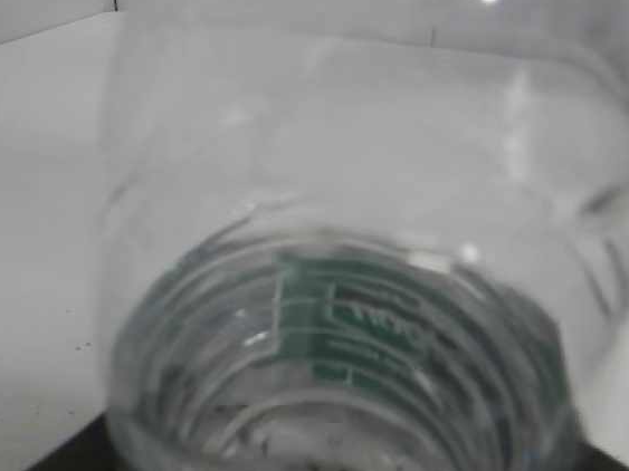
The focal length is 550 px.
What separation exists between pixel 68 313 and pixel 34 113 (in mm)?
220

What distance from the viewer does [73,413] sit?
0.16m

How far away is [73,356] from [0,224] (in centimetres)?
9.8

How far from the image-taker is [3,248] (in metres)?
0.23

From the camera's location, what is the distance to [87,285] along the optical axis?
21.3cm

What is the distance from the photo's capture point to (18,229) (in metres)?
0.24

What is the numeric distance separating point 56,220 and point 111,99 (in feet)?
0.59

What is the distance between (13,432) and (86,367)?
0.092ft

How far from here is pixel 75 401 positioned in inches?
6.48

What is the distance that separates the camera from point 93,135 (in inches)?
13.37

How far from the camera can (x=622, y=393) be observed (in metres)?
0.19

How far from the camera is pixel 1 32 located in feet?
1.67

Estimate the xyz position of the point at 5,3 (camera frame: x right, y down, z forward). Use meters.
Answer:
(-0.287, -0.215, 0.506)

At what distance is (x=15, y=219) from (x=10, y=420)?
12.0 cm

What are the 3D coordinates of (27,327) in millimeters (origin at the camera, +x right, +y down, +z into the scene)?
(-99, 32, 189)

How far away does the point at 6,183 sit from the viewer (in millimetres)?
276

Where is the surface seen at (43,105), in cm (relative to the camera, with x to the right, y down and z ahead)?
(-18.6, -8.9, 37.5)
